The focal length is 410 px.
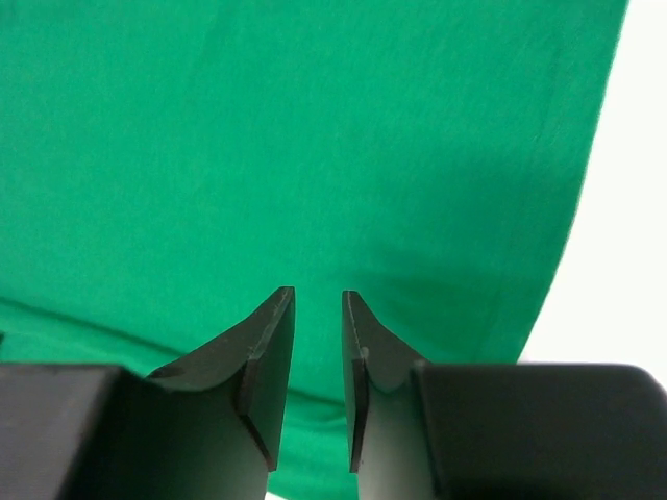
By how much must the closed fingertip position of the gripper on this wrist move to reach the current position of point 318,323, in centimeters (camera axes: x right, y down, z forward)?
(-0.3, 2.2, 8.6)

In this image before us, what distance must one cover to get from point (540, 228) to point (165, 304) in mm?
228

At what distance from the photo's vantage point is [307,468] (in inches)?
10.97

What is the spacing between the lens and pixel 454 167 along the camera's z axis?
0.593ft

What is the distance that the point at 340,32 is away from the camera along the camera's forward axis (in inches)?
7.01

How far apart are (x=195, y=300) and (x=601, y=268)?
8.81 inches

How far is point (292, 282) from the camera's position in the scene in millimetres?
232

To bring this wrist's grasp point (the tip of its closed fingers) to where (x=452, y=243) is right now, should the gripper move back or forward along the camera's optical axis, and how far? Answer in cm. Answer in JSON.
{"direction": "forward", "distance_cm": 4.4}

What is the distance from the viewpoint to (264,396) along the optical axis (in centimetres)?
9.7

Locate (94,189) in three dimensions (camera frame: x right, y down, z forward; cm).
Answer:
(-15.3, -4.3, 25.8)

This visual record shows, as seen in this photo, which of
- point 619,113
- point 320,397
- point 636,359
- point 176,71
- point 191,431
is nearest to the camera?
point 191,431

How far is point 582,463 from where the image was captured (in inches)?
1.19

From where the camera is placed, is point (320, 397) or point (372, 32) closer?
point (372, 32)

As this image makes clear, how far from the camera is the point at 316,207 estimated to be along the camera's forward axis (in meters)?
0.210

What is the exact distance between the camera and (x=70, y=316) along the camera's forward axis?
1.016ft

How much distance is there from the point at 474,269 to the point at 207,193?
0.149 meters

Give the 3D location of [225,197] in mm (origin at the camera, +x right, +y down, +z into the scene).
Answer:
(-60, -33, 227)

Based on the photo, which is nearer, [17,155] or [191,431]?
[191,431]

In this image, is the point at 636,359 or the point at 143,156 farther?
the point at 143,156

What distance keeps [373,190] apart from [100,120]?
169mm

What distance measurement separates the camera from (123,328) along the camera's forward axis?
0.965 ft

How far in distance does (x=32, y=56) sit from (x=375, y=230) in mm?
228

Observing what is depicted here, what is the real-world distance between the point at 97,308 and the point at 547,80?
1.020ft

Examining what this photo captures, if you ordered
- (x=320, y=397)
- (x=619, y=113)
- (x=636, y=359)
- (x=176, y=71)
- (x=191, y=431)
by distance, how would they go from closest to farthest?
(x=191, y=431), (x=619, y=113), (x=636, y=359), (x=176, y=71), (x=320, y=397)

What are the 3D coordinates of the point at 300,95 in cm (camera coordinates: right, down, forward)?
(-1.6, -7.6, 19.3)

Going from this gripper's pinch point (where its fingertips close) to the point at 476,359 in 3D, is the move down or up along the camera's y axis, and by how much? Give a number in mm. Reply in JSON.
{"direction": "down", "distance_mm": 37}

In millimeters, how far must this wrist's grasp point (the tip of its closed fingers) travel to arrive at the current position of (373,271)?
69
